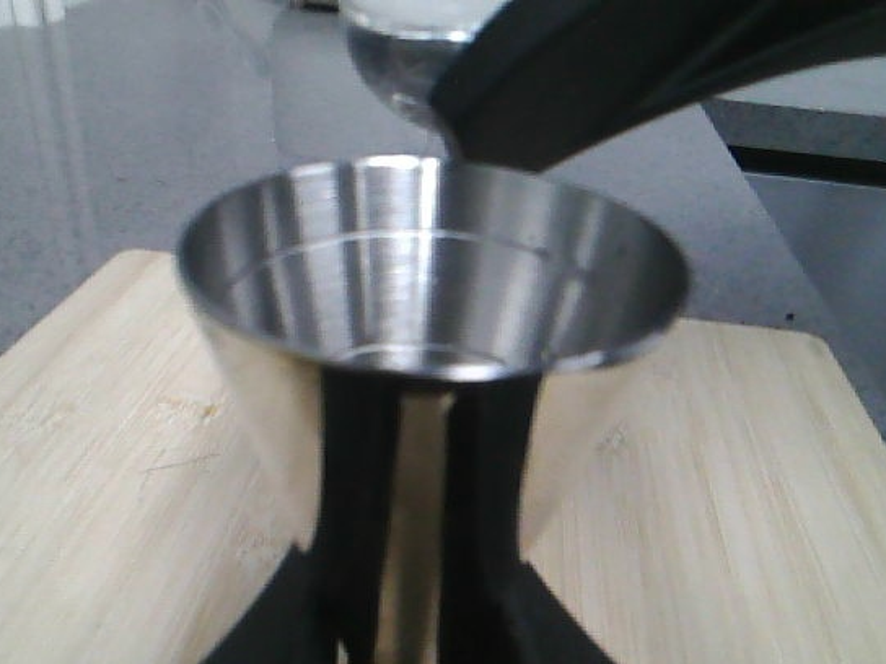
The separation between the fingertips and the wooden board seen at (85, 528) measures 11.4 cm.
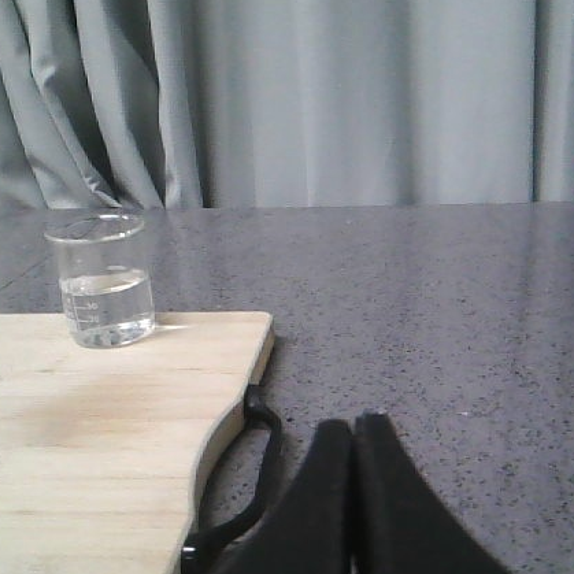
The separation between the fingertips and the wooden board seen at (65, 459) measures 18.8 cm.
